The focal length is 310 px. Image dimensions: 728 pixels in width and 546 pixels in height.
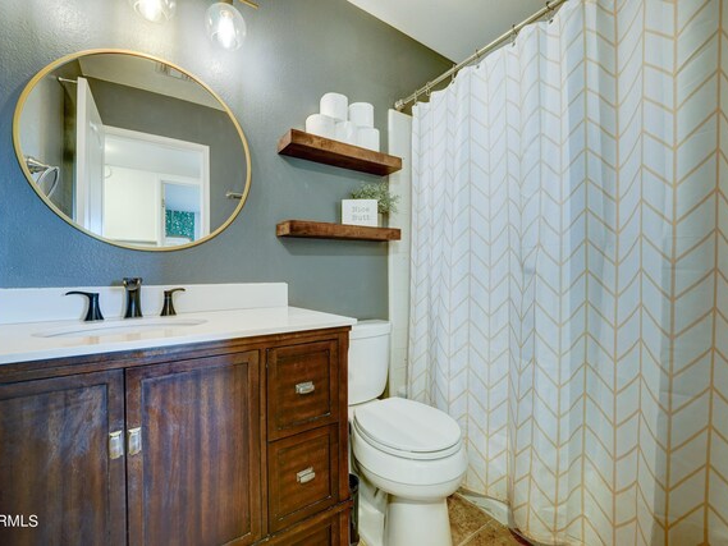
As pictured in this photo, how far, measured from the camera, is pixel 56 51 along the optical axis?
3.45ft

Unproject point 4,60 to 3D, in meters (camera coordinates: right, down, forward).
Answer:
(-1.17, -0.69, 0.97)

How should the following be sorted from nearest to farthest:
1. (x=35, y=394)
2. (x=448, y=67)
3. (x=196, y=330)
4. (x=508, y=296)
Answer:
1. (x=35, y=394)
2. (x=196, y=330)
3. (x=508, y=296)
4. (x=448, y=67)

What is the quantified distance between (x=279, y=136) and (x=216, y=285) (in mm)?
783

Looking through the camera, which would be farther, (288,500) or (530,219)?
(530,219)

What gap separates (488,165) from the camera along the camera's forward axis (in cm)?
146

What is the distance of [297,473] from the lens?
38.3 inches

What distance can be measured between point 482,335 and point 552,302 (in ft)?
1.20

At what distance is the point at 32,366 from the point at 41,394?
6 cm

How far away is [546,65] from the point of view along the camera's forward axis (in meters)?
1.24

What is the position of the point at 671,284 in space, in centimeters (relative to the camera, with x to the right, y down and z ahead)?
(90, 3, 94)

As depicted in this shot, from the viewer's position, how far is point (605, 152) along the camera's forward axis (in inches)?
44.2

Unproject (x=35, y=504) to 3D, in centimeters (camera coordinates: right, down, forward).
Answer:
(-69, 48, 63)

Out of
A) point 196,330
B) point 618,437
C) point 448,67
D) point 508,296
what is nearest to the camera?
point 196,330

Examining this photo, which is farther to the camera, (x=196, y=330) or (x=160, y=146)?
(x=160, y=146)

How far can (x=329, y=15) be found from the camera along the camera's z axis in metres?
1.69

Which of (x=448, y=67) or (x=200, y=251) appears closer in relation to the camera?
(x=200, y=251)

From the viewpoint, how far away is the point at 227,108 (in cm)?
135

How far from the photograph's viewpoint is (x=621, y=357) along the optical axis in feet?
3.50

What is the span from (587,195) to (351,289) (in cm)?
114

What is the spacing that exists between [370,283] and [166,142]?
3.91 ft

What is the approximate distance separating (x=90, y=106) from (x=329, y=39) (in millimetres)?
1196

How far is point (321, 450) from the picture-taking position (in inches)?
40.4
